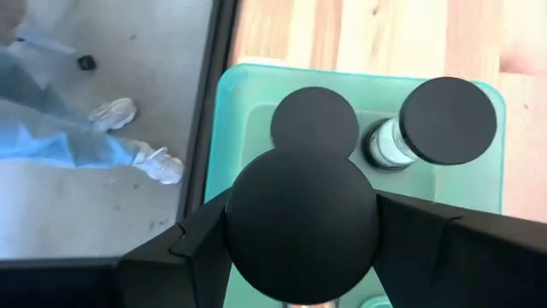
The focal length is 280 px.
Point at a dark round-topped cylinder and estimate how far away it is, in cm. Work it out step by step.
Pixel: (441, 132)
Edge pixels: (424, 82), (431, 163)
Span in pixels = sqrt((431 - 424)^2 + (163 - 82)^2) = 81 px
Physical span: about 4.2 cm
Distance from the camera = focal length * physical span / span in pixels = 280 * 4.2 / 81 = 14.5 cm
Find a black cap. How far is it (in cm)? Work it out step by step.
Pixel: (314, 122)
Edge pixels: (273, 113), (357, 125)
Span in pixels = sqrt((357 - 273)^2 + (125 - 113)^2) = 85 px
Physical span: about 4.4 cm
Distance from the camera = focal length * physical span / span in pixels = 280 * 4.4 / 85 = 14.5 cm
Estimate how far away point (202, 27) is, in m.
1.126
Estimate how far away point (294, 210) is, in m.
0.081
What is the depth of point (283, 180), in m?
0.084
